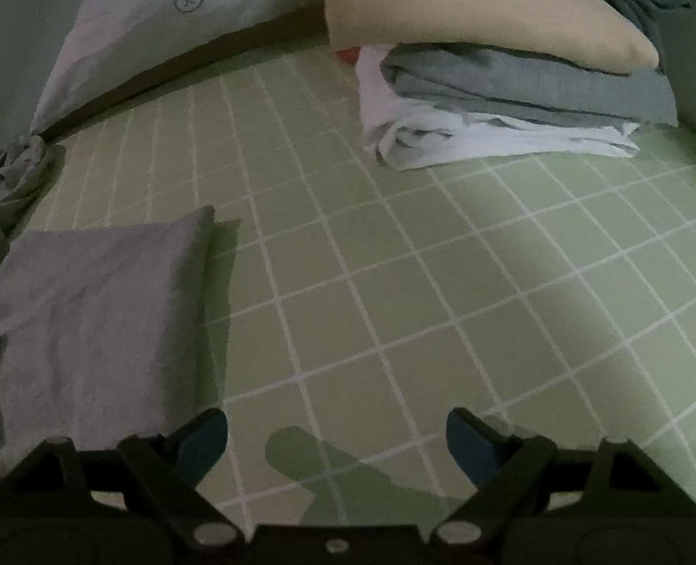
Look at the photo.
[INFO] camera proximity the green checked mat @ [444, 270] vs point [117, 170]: the green checked mat @ [444, 270]
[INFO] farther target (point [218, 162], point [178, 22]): point [178, 22]
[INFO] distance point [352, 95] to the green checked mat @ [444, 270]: 21.0 centimeters
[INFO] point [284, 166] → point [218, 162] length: 5.9 centimeters
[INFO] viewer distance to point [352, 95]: 34.1 centimeters
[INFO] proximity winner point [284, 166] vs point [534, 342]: point [534, 342]
